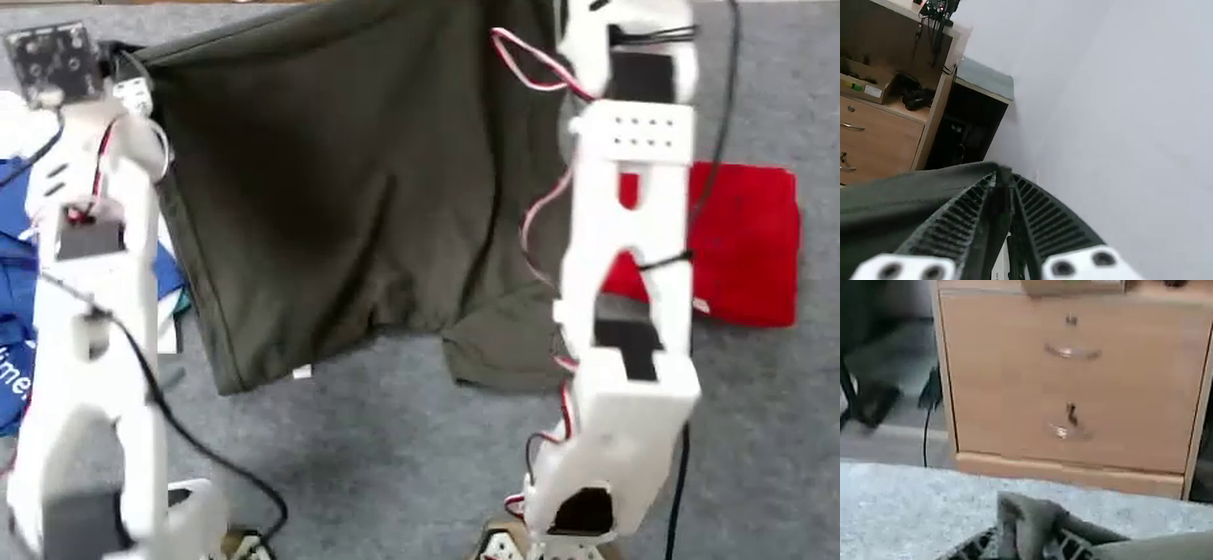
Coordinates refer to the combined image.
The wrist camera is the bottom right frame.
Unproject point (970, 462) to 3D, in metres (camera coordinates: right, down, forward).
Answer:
(-0.131, 0.100, 1.375)

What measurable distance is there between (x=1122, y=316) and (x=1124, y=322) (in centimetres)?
1.3

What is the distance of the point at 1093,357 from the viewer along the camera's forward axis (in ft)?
3.83

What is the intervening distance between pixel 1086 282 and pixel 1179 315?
0.596 ft

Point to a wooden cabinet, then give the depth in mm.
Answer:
(1075, 361), 1182 mm

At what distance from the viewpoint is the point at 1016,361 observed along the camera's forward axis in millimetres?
1213

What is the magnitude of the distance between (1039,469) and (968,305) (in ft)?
1.34

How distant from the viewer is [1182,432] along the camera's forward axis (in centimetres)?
121.8

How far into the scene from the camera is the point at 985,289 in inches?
44.75

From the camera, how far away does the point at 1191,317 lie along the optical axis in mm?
1077

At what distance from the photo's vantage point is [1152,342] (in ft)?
3.68

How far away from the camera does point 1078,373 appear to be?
1.20m

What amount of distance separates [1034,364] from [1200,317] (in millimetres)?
342

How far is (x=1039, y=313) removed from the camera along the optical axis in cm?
113.9

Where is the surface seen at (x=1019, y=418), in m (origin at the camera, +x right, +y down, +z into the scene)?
(-0.016, -0.003, 1.292)
